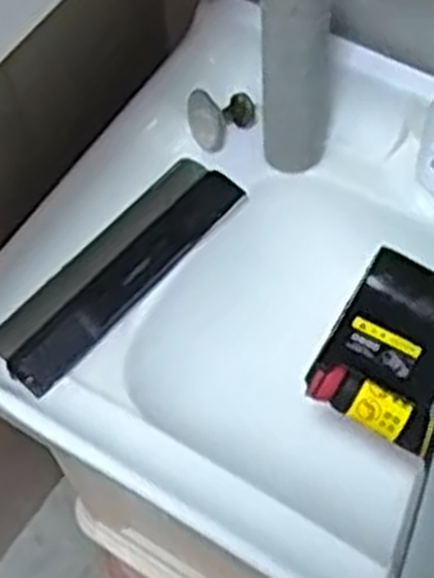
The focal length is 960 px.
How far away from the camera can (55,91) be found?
37.72 inches

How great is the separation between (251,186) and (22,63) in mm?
250

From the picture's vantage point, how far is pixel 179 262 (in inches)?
35.53

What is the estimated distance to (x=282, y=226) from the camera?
2.992 ft

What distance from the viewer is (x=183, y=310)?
2.931ft

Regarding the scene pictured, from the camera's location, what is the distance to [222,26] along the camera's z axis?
979 millimetres

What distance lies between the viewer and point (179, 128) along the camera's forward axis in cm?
95.1

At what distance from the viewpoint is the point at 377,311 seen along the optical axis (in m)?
0.69

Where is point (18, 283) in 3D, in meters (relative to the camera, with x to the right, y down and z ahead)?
(-0.182, -0.006, 0.882)

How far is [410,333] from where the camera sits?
2.230ft

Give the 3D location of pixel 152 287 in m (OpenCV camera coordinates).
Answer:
(-0.059, -0.002, 0.888)

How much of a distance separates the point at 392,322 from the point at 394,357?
0.081ft

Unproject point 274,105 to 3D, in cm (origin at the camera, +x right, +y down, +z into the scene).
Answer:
(5.3, -16.9, 87.5)

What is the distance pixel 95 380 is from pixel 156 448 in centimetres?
8.8

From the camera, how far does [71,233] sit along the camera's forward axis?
90.7 cm

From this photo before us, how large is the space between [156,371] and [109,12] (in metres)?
0.37

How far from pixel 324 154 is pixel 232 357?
0.740 feet

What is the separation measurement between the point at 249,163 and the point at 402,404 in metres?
0.33
